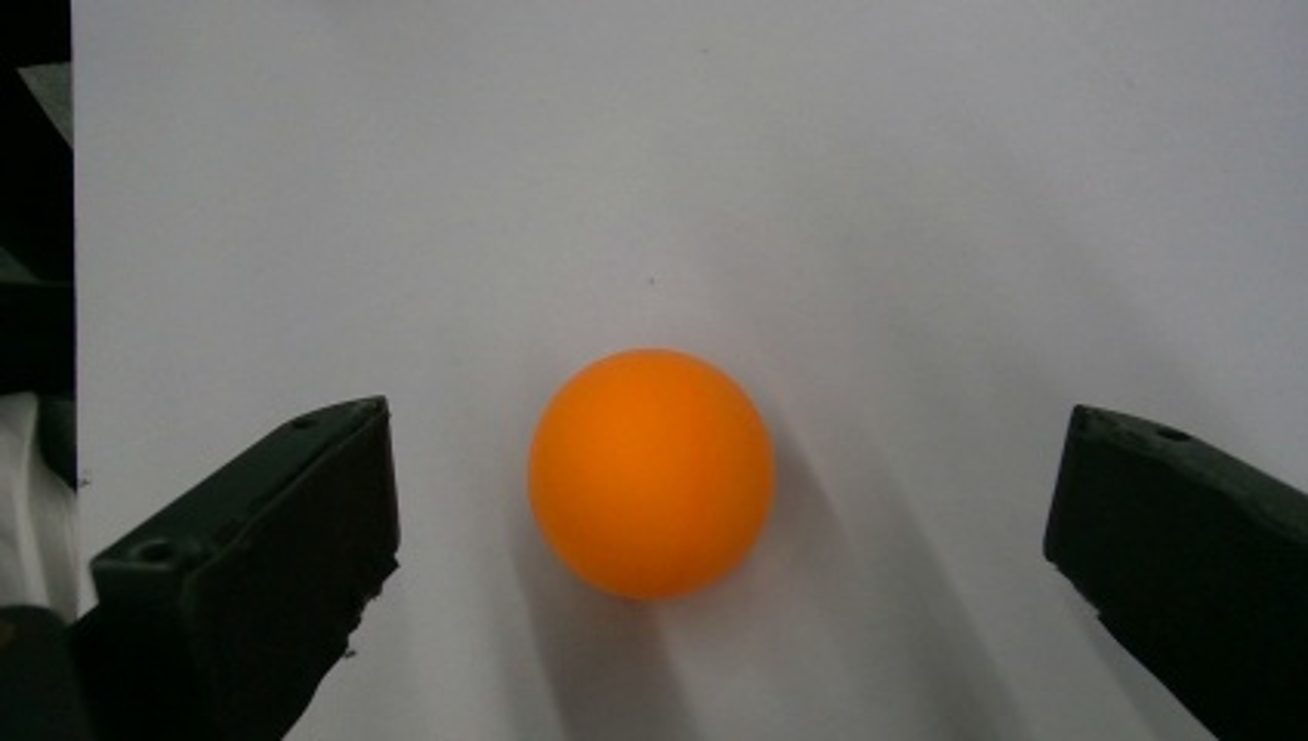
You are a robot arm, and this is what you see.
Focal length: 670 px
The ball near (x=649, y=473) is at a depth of 9.6 cm.
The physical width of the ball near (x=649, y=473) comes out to 3.9 cm.
